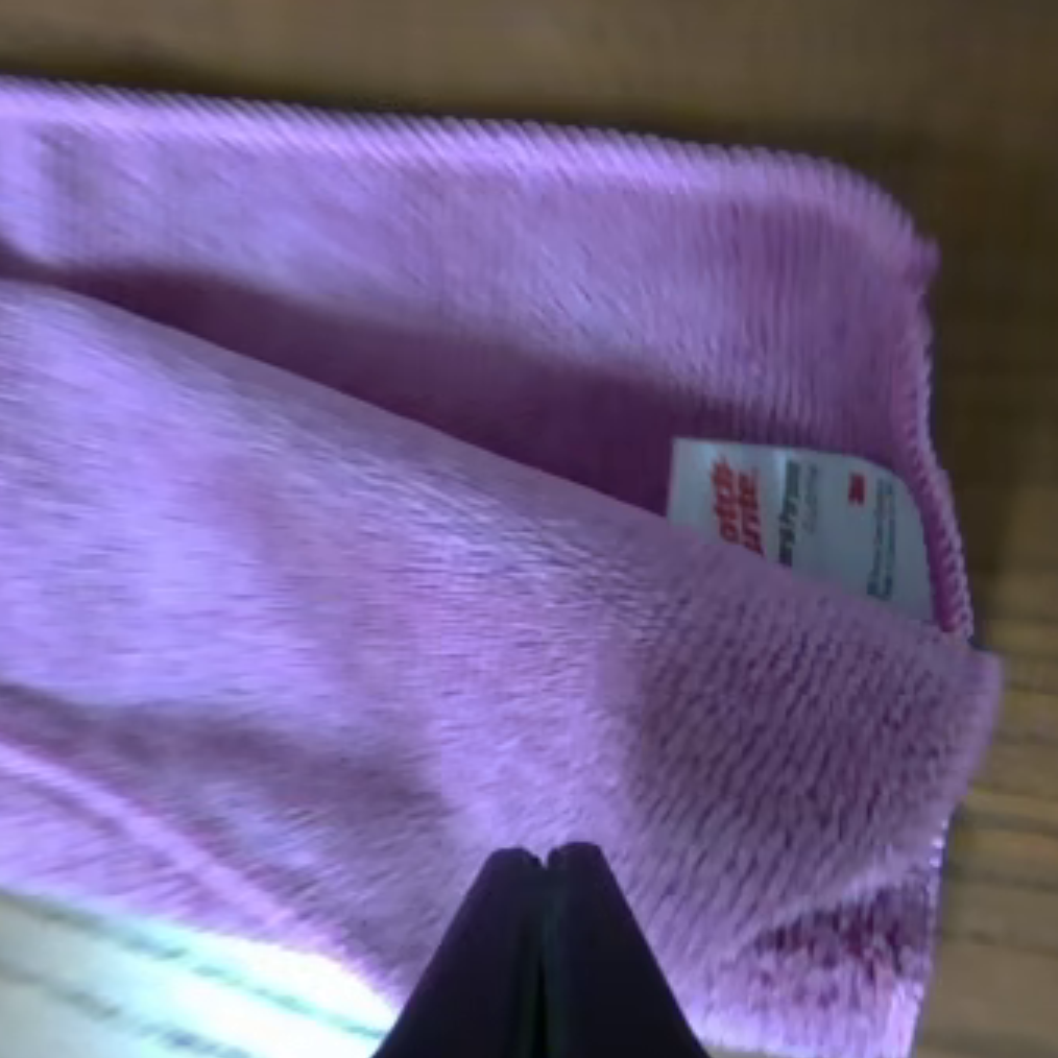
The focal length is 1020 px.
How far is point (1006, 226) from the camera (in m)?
0.137
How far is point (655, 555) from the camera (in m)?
0.129
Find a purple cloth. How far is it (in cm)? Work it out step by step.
Location: (120, 571)
Endpoints: (200, 924), (301, 113)
Size in pixels = sqrt((301 - 200)**2 + (924 - 113)**2) = 817 px
True size ~ 12.2 cm
Depth = focal length * true size / size in pixels = 1020 * 12.2 / 817 = 15.2 cm
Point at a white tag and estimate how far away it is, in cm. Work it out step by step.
Location: (796, 505)
Endpoints: (673, 454), (923, 552)
Size in pixels = sqrt((923 - 673)**2 + (552 - 454)**2) = 269 px
True size ~ 3.6 cm
Depth = focal length * true size / size in pixels = 1020 * 3.6 / 269 = 13.7 cm
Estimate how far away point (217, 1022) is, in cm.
17.2
